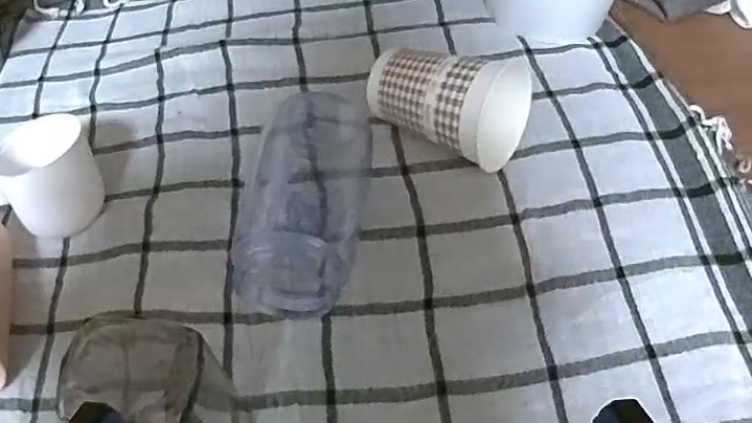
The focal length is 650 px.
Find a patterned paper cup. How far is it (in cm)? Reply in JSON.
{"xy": [466, 105], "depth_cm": 38.3}
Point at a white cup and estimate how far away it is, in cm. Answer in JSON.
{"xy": [66, 199], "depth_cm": 39.2}
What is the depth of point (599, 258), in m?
0.372
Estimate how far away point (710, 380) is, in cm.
31.4
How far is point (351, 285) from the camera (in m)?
0.378
